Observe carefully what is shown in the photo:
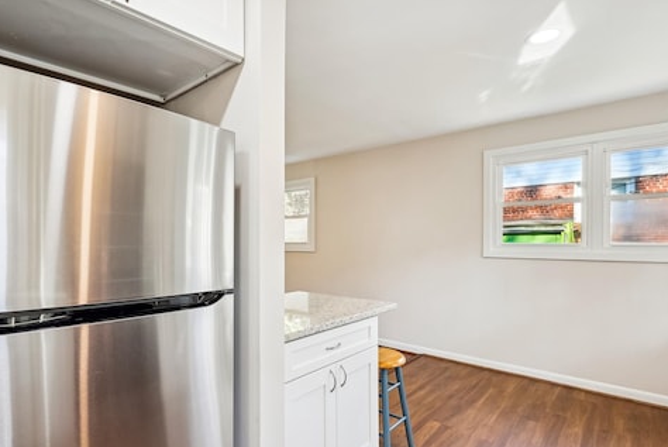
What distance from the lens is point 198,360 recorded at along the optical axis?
3.50 feet

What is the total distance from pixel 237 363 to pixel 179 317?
352 millimetres

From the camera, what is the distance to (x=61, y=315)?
82 cm

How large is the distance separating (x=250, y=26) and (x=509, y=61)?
74.1 inches

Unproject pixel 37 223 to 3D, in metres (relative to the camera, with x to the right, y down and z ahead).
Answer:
(-0.67, 0.00, 0.78)

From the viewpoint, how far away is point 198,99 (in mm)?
1508

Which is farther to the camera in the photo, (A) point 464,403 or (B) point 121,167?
(A) point 464,403

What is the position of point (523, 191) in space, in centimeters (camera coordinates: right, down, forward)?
(182, -30, 371)

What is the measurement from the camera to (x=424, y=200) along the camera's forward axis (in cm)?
425

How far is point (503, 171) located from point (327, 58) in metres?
2.28

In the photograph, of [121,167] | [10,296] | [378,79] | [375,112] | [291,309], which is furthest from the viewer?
[375,112]

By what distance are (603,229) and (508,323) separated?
45.6 inches

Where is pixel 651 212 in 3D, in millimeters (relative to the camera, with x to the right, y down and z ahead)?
(2516, -77, 3116)

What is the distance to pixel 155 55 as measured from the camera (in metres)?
1.27

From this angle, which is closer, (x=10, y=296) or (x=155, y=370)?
(x=10, y=296)

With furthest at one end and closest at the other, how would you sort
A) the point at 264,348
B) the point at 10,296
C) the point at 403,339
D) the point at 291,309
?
1. the point at 403,339
2. the point at 291,309
3. the point at 264,348
4. the point at 10,296

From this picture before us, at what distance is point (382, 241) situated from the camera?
15.0 ft

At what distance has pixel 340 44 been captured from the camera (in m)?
2.23

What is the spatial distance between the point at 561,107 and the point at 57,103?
3734 mm

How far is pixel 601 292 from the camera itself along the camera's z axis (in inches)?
127

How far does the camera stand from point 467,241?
394 centimetres

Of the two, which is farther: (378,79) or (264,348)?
(378,79)

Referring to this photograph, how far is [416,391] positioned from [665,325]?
197 cm
